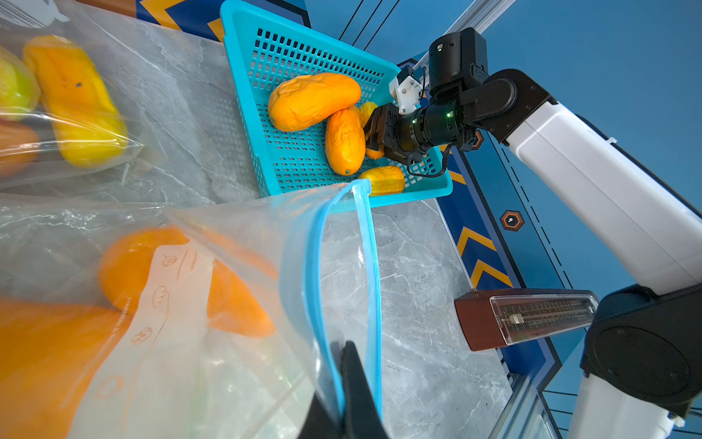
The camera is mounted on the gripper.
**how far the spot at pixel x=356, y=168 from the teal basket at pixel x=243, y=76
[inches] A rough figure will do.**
8 in.

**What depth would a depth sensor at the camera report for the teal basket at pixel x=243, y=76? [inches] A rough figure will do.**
10 in.

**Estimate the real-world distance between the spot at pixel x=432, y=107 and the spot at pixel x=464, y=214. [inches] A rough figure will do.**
15 in.

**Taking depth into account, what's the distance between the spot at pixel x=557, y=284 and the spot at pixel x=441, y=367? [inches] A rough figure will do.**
12 in.

